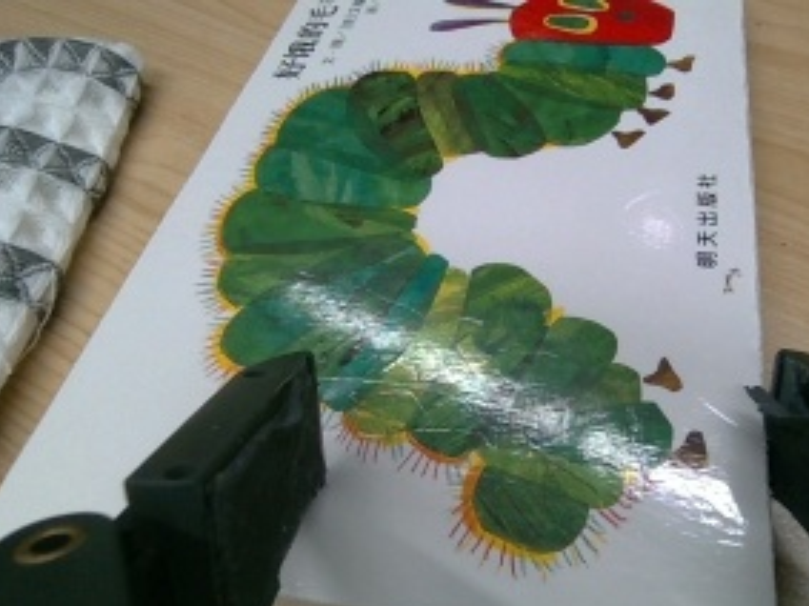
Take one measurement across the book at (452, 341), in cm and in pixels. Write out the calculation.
Physical size ≈ 12.0 cm
Edge pixels: (90, 341), (758, 341)
Apparent size = 758 − 90 = 668 px
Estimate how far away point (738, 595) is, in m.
0.080
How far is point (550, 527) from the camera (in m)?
0.086
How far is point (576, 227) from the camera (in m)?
0.121
